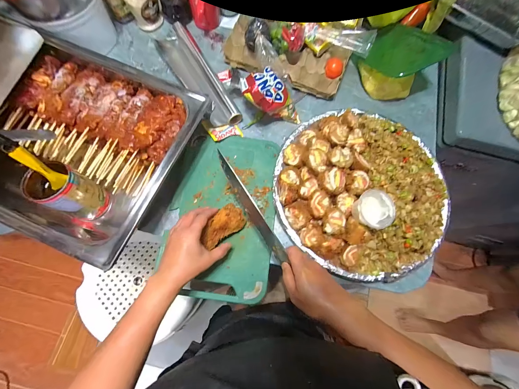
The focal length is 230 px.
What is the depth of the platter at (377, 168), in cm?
45.1
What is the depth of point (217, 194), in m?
0.463
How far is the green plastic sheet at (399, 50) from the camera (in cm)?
53.7
